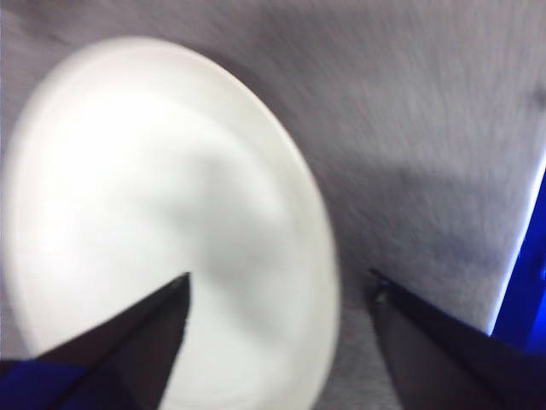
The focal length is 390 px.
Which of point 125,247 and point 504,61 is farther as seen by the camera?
point 125,247

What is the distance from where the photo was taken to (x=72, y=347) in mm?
68

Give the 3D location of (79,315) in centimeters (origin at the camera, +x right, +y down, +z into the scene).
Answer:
(-11.9, 6.6, 23.2)

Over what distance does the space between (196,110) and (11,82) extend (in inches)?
6.27

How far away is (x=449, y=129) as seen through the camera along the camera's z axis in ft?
0.470

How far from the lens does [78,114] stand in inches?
8.00

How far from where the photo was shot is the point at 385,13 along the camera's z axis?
0.481 ft

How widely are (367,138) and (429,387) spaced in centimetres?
10.8

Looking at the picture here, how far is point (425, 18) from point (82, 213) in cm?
20.0

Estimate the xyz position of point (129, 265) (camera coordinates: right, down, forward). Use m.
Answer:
(-0.084, 0.033, 0.217)

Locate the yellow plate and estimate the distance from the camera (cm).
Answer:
(153, 239), 20.8 cm

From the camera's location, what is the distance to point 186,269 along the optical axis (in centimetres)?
20.0

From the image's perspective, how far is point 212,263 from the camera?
7.59 inches

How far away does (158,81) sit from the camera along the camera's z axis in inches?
7.12

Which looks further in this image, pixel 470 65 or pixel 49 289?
pixel 49 289

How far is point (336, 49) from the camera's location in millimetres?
157

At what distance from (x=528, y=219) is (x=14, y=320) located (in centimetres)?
32.9
